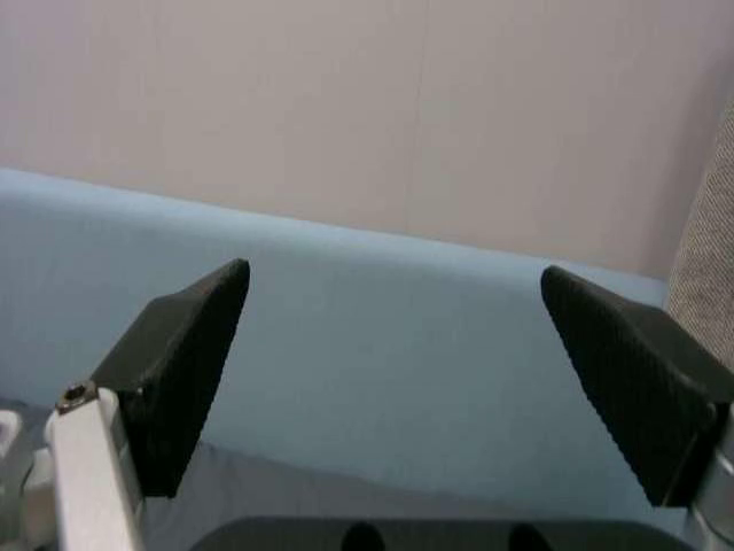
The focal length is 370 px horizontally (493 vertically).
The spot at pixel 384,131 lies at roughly 83.8 cm from the camera.
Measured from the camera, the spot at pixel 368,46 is 81.1 cm away.
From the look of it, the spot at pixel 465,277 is 74.0 cm from the camera.
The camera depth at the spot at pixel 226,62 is 83.3 cm.
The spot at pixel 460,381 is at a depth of 75.4 cm.
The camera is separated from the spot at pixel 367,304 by 75.3 cm.
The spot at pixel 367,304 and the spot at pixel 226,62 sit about 51.6 cm from each other.
